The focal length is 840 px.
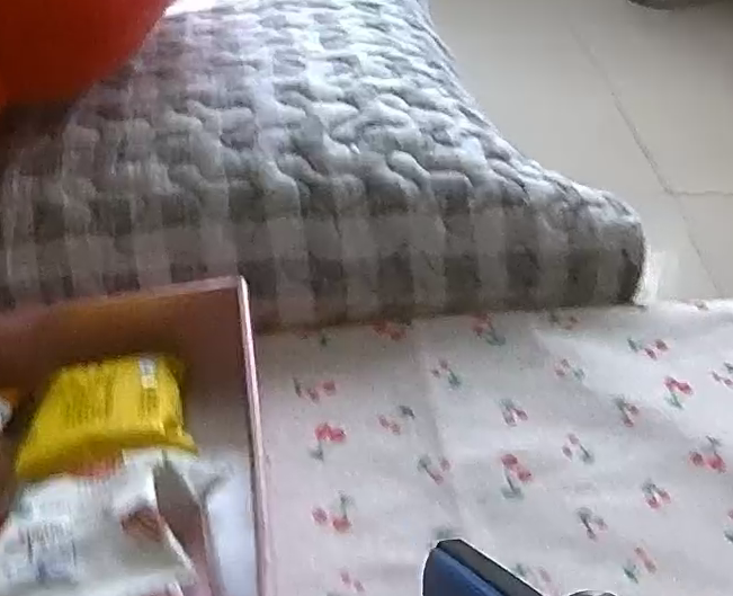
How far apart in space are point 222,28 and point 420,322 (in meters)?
0.23

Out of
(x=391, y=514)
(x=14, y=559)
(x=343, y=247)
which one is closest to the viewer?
(x=14, y=559)

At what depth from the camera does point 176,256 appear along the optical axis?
0.37 meters

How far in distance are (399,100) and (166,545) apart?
0.27m

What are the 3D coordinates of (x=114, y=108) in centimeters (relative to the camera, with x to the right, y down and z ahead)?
(-12.7, -9.9, 41.0)

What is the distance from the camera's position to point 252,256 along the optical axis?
37.6 centimetres

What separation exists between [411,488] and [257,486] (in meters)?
0.08

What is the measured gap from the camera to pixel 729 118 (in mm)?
1231

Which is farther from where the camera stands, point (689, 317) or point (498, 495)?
point (689, 317)

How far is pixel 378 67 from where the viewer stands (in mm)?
445

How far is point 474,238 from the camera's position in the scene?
383 mm

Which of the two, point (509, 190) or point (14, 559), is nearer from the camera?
point (14, 559)

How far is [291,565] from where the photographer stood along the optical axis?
29.2 centimetres

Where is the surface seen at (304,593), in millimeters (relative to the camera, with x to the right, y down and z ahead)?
(-19, 103, 282)

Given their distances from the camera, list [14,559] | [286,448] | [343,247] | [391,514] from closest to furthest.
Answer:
[14,559], [391,514], [286,448], [343,247]

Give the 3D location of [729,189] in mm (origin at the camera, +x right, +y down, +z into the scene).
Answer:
(506, -151, 1080)

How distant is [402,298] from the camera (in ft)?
1.27

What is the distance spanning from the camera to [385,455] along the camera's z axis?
331 millimetres

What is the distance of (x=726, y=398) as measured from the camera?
0.34 metres

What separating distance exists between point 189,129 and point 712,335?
269mm

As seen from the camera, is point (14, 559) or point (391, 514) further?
point (391, 514)

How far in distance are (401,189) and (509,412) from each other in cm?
11.2

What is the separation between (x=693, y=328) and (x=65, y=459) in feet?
0.93
